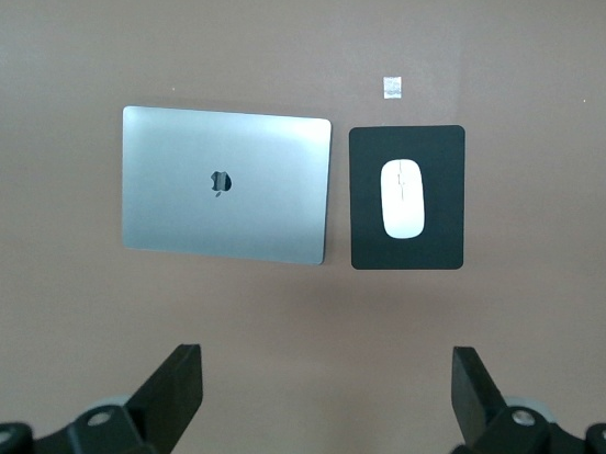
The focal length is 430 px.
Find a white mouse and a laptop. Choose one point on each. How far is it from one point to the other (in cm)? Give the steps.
White mouse: pixel (401, 177), depth: about 60.7 cm
Laptop: pixel (225, 184), depth: about 61.6 cm
Gap in the image plane: about 25.4 cm
Depth gap = 61.6 - 60.7 = 0.9 cm
Total distance = sqrt(gap in the image plane^2 + depth gap^2) = sqrt(25.4^2 + 0.9^2) = 25.4 cm
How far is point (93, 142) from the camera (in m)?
0.631
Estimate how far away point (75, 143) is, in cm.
63.3
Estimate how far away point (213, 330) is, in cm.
65.6
